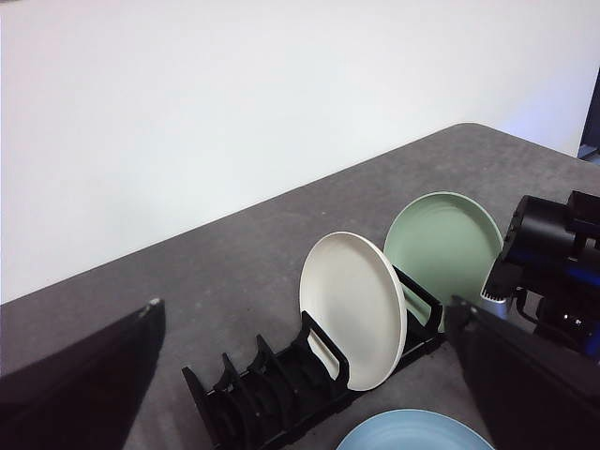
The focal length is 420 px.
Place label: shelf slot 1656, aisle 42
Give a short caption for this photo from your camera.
Plates and a black dish rack

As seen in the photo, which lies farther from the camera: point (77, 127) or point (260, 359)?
Point (77, 127)

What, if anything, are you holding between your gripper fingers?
Nothing

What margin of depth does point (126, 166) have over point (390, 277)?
30.6 centimeters

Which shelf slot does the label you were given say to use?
Slot 1656

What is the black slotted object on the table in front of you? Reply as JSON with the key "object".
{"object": "dish rack"}

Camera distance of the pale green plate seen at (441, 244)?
62.5 centimeters

